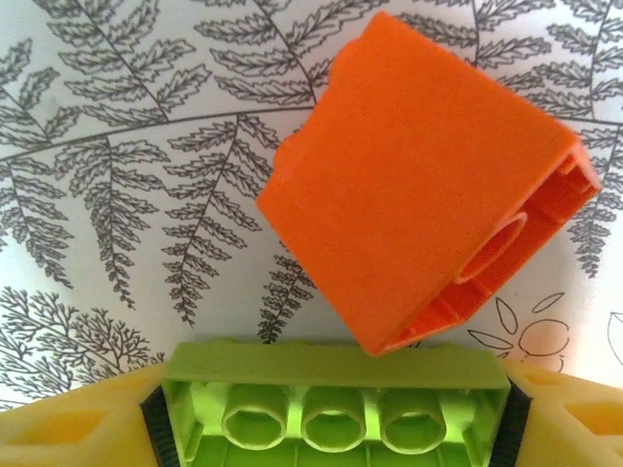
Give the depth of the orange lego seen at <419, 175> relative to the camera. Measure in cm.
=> Roughly 4 centimetres
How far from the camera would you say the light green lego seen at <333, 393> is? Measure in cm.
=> Roughly 8 centimetres
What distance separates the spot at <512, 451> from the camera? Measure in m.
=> Roughly 0.08 metres
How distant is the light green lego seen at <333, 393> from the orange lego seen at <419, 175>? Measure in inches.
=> Roughly 2 inches
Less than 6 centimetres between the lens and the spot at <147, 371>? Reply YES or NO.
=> NO
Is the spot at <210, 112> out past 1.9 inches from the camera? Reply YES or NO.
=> YES
